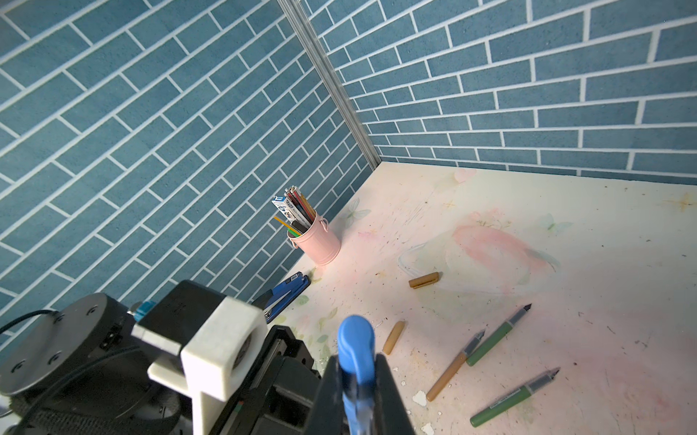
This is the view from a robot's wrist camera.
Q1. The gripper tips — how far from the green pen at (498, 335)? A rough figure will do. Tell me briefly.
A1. Looks like 34 centimeters.

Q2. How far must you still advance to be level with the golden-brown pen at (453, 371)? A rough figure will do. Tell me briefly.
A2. About 17 centimeters along the axis.

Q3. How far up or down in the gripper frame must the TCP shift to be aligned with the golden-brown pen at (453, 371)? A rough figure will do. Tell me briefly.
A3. Moving 24 centimeters down aligns it.

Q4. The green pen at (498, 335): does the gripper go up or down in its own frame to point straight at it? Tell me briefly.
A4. It's down in the gripper's frame.

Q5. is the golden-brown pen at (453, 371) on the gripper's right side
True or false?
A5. True

